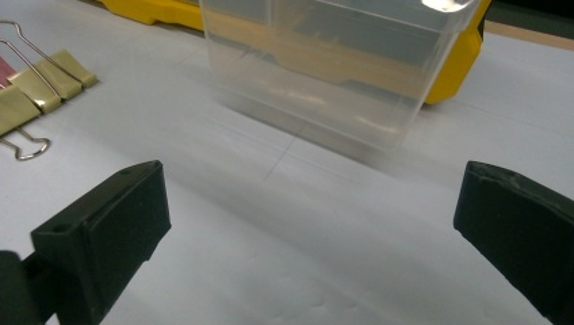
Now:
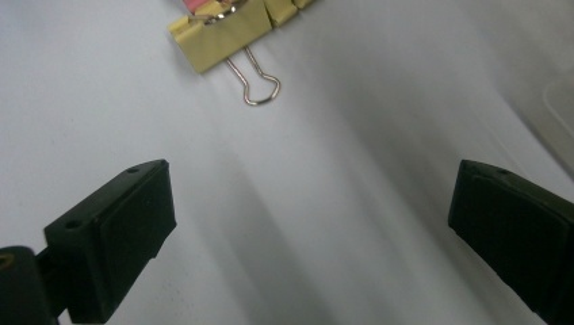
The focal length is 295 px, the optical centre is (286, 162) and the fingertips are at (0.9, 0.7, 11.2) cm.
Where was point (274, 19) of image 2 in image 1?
[40, 106]
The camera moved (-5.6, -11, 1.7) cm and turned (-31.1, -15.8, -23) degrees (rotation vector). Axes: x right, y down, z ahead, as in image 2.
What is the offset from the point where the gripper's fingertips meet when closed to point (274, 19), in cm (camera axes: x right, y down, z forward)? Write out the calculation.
Match in image 1: (40, 106)
Lens distortion: small
With the camera's turn undone = (40, 106) rotated by (31.1, 15.8, 23) degrees = (171, -173)
Disparity in y = -173 - 19 = -192 px
Pixels from centre = -173 - 162 = -335 px
Depth = (focal length * move down - pixels from centre * move ahead) / disparity = (295 * (-11) - (-335) * 1.7) / (-192) = (-3245 - (-569.5)) / (-192) = -2675.5 / (-192) = 13.9 cm
Right of the camera = (x - centre x) * depth / focal length = (274 - 286) * 13.9 / 295 = -0.6 cm
Down from the camera = (y - centre y) * depth / focal length = (19 - 162) * 13.9 / 295 = -6.7 cm
Offset = (right, down, depth) - fingertips = (-0.6, -6.7, 13.9) - (0.9, 0.7, 11.2) = (-1.5, -7.4, 2.7) cm
Is that point where the fingertips would close? no
